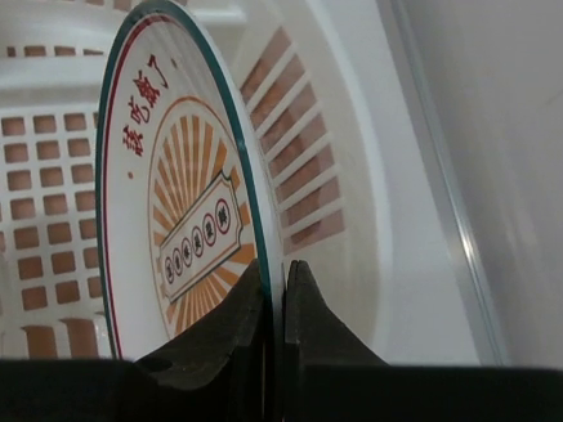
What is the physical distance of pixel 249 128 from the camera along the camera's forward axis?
0.133m

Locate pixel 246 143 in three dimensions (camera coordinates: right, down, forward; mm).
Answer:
(-9, -17, 130)

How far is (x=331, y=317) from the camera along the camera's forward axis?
9.9cm

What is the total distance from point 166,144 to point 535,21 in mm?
399

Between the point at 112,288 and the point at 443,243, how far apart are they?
0.339 metres

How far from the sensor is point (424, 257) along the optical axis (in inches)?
19.07

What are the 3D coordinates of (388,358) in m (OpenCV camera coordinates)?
(0.095, 0.131, 0.445)

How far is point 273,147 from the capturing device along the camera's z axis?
0.401 m

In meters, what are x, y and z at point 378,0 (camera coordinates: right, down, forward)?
(0.109, -0.236, 0.560)

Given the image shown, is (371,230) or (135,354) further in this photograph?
(371,230)

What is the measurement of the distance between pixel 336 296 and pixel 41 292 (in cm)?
21.0

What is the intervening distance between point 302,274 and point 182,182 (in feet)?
0.294

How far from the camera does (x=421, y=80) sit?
0.561 meters

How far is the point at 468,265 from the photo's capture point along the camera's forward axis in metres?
0.518

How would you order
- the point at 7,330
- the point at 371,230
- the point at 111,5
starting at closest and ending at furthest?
the point at 371,230
the point at 7,330
the point at 111,5

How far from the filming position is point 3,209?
1.208 ft

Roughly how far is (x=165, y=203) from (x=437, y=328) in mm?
340

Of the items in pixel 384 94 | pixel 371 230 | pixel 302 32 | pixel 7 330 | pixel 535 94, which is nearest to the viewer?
pixel 371 230

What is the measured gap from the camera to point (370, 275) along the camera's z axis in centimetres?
28.7

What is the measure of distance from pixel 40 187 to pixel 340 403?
1.293 ft

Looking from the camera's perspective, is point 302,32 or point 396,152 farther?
point 396,152

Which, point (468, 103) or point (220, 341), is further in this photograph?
point (468, 103)

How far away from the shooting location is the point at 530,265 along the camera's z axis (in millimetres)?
498
